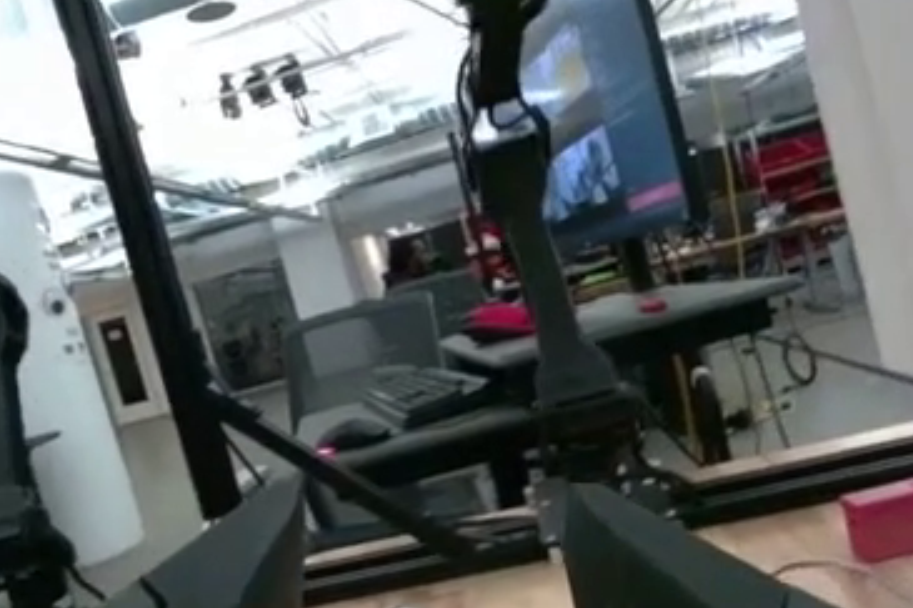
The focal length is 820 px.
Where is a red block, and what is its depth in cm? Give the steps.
Location: (891, 511)
Edge pixels: (885, 485), (901, 556)
Size in the image = √((901 - 885)² + (556 - 485)²) = 73 px
Real size ≈ 5.3 cm
Depth = focal length × real size / size in the image = 820 × 5.3 / 73 = 59.5 cm
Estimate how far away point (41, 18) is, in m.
4.08
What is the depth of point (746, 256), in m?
5.11
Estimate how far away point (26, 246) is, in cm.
444.8
